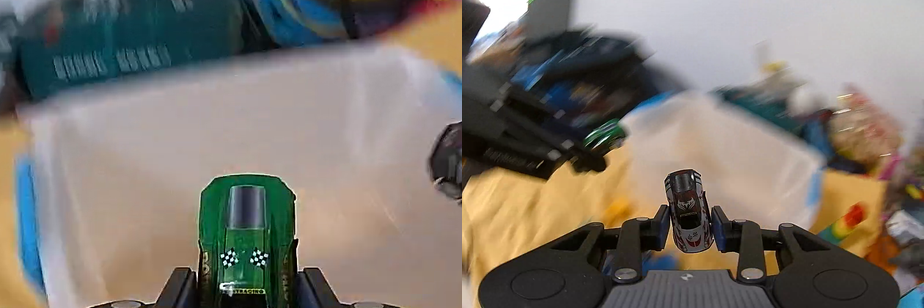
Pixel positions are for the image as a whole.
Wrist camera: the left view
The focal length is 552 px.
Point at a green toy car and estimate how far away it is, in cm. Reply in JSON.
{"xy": [245, 290], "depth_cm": 12.6}
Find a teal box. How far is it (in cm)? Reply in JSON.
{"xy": [130, 48], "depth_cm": 59.3}
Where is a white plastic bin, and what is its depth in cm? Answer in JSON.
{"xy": [115, 180], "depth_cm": 35.1}
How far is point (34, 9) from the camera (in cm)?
60.5
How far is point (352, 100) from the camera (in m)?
0.386
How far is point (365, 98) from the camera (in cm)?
38.7
